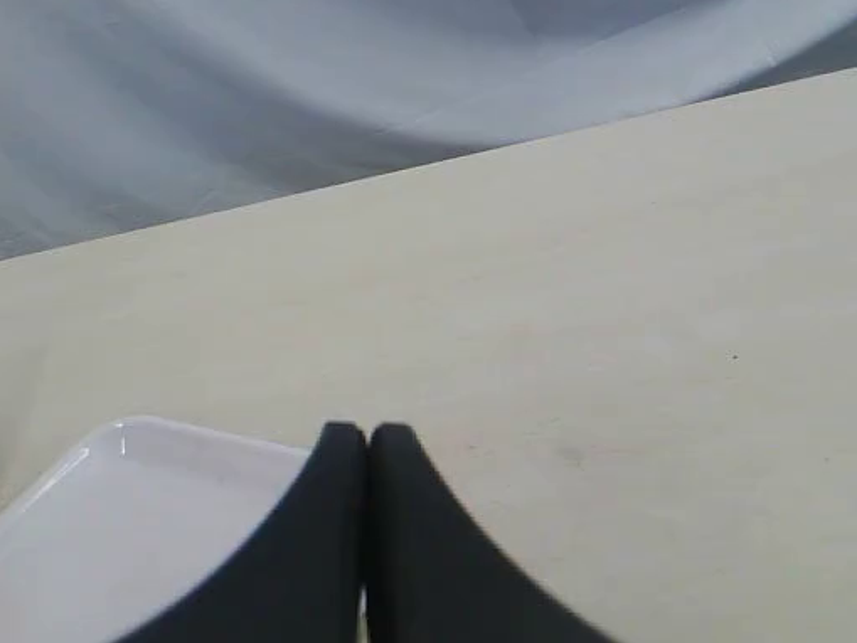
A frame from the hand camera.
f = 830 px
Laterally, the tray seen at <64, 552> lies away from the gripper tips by 12.9 cm to the left.
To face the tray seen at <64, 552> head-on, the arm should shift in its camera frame down.
